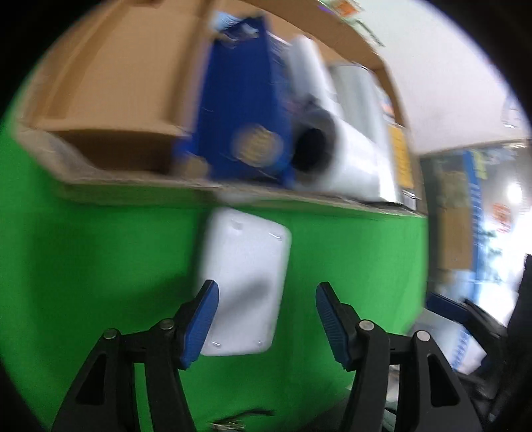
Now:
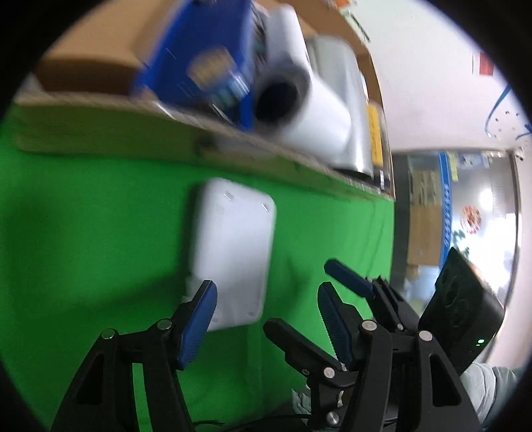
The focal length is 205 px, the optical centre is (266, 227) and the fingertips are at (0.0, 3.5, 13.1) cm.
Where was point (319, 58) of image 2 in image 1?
[339, 84]
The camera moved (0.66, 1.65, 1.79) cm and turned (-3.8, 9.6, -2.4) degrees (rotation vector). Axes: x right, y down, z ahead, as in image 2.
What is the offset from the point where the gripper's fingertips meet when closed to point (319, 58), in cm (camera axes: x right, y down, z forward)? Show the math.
In image 1: (339, 84)
Lens distortion: too large to triangulate
Depth ~ 13.6 cm
Right of the camera ~ 4.8 cm
Down from the camera ~ -15.6 cm
Offset = (right, down, depth) - fingertips = (4.8, -15.6, 13.6) - (0.0, 3.5, 13.1) = (4.8, -19.1, 0.5) cm
Would closing now pinch that exact spot? no
